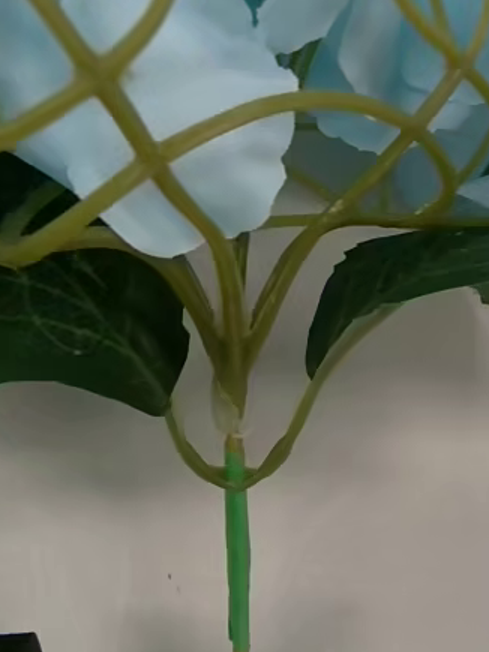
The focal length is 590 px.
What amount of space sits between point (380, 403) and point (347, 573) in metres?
0.042

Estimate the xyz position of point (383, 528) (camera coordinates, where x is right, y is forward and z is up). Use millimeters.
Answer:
(33, 136, -48)

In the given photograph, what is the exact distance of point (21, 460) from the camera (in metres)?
0.132

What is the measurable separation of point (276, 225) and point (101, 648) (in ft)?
0.347

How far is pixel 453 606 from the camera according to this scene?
0.137m

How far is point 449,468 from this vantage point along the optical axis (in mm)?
135

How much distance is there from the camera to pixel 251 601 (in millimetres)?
136

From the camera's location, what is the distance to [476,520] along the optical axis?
0.136 metres

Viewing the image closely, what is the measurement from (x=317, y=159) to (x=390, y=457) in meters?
0.070

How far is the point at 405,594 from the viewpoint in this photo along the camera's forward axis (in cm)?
13.7

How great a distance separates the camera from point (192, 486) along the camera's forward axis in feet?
0.438

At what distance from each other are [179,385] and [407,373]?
5.2 centimetres

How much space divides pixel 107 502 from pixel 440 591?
0.082 m

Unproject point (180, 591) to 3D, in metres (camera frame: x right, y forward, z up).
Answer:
(-0.015, 0.135, -0.062)

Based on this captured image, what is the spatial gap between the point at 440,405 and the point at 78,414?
0.082 meters

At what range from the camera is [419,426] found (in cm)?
13.5

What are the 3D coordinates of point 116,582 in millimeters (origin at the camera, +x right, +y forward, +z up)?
(-30, 134, -59)

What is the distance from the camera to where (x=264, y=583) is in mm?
135
